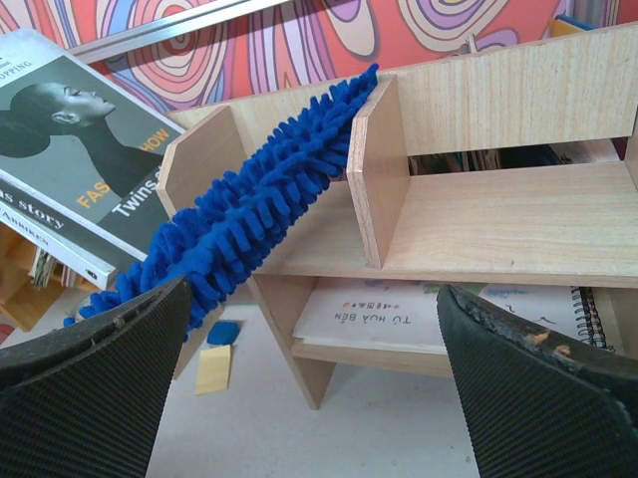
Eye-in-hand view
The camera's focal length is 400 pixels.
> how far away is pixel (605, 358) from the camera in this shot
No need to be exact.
Depth: 8 cm.
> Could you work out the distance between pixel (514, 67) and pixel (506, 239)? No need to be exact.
Looks like 14 cm.
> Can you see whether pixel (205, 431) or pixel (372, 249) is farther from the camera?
It would be pixel (205, 431).
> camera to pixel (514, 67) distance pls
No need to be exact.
31 cm from the camera.
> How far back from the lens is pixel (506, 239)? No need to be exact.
Somewhere near 30 cm.
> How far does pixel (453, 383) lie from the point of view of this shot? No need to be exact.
49 cm from the camera.
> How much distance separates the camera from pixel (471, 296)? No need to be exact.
Roughly 12 cm from the viewpoint.
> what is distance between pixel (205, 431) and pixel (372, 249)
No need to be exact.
About 39 cm apart.
